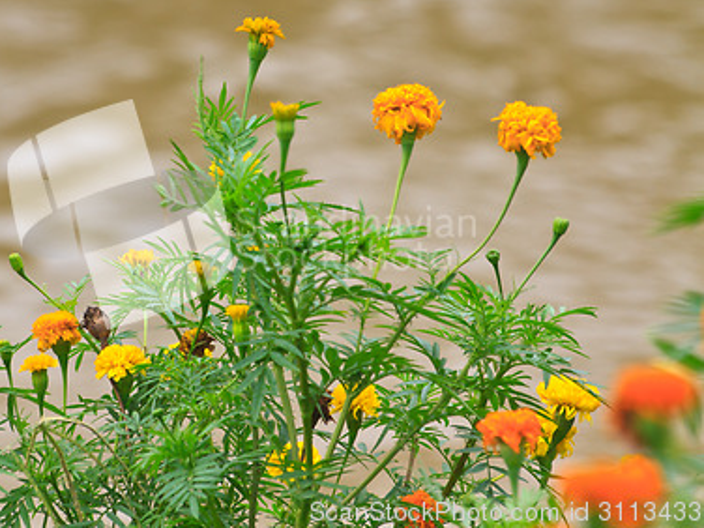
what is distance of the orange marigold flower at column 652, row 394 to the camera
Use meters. 0.84 meters
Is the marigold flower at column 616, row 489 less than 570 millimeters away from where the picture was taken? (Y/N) N
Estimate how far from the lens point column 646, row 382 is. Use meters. 0.85 meters
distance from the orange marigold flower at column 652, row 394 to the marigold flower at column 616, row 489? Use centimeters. 6 centimeters
